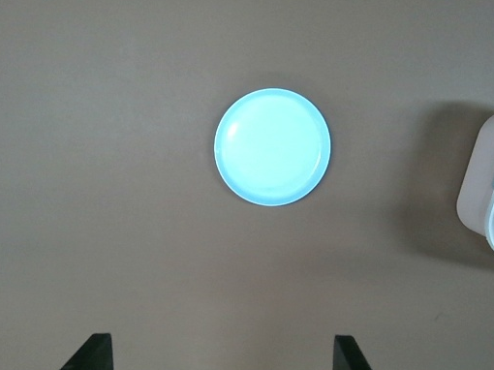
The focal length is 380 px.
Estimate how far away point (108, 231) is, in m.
0.657
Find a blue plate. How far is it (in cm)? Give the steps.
Location: (272, 138)
Edges: (272, 88), (272, 205)
Size in the image = 205 − 88 = 117 px
Real size ≈ 18.7 cm
Distance = focal length × real size ÷ size in the image = 380 × 18.7 ÷ 117 = 60.7 cm
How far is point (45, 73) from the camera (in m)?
0.619
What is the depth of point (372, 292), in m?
0.653
